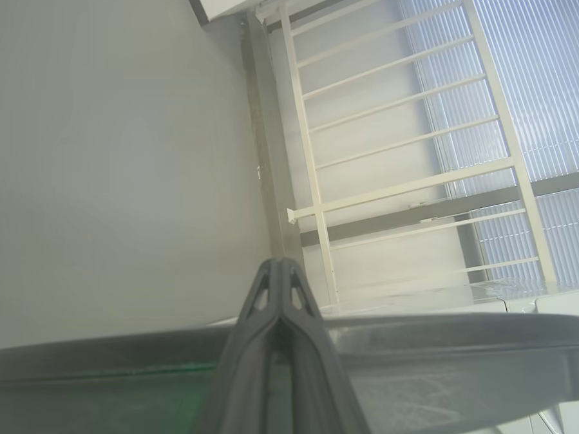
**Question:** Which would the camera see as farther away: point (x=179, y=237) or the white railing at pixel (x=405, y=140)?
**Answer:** The white railing at pixel (x=405, y=140)

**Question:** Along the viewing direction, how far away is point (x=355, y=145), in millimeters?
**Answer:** ~1194 millimeters

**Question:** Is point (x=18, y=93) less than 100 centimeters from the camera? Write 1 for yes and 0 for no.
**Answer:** 1

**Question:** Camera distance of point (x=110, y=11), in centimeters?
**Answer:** ~75.3 centimeters

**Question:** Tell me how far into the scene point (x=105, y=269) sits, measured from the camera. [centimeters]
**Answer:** ~60.5 centimeters

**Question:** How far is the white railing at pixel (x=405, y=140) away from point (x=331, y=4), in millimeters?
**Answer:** ~645 millimeters

